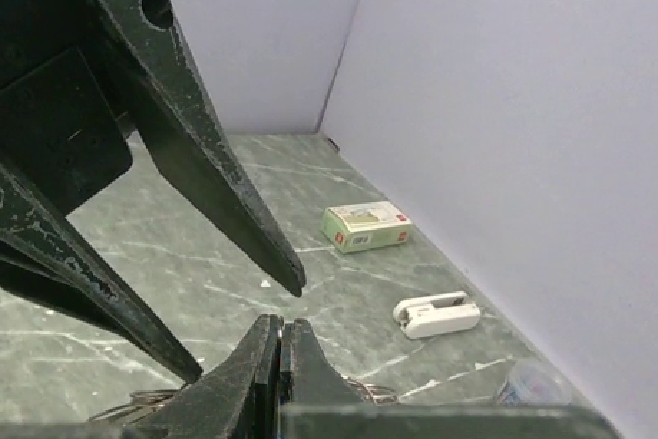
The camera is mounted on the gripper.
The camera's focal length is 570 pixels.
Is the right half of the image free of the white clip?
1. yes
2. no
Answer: 2.
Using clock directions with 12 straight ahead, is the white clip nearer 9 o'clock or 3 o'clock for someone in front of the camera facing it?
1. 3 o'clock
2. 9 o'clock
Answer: 2.
